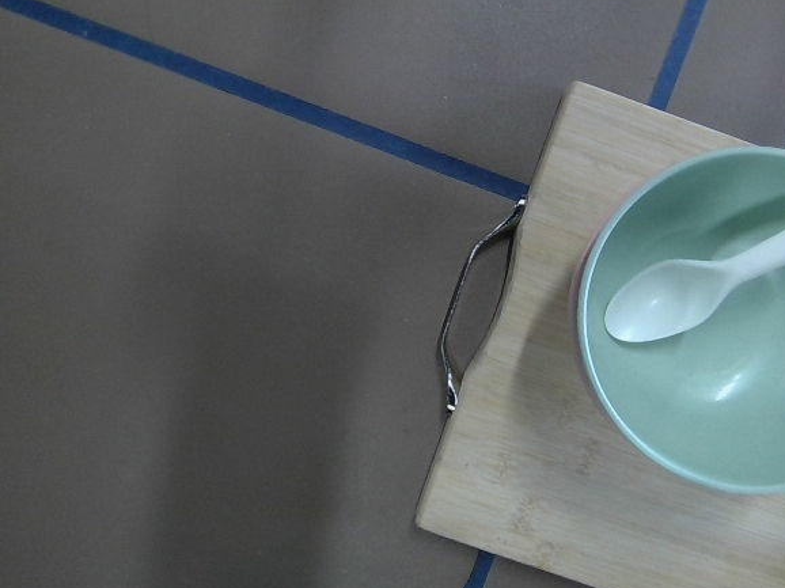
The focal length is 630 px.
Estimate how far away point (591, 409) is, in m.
0.32
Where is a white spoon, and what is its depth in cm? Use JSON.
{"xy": [674, 295], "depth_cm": 28.2}
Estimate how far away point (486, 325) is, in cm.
32.5
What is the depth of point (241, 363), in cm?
32.2
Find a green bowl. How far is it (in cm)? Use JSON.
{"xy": [750, 403], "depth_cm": 28.6}
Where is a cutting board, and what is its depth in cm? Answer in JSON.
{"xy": [535, 482], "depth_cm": 31.9}
